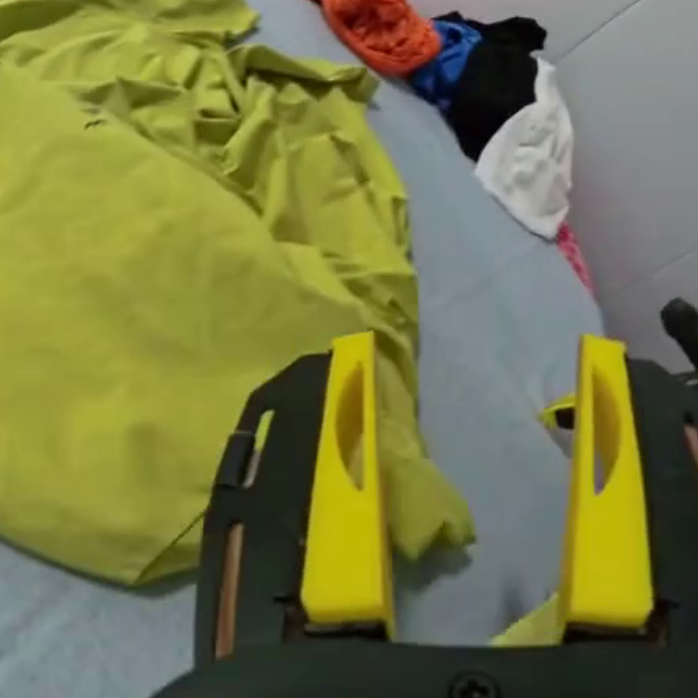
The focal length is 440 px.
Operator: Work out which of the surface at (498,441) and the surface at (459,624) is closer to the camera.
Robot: The surface at (459,624) sits closer.
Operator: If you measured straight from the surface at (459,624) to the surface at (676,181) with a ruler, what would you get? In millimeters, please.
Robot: Best guess: 1113 mm.
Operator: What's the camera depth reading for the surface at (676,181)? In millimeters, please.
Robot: 855 mm.
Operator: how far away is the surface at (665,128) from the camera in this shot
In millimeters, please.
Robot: 811 mm from the camera.
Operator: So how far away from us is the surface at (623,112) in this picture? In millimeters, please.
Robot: The depth is 858 mm.
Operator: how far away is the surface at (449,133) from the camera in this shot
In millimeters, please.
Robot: 753 mm, roughly.
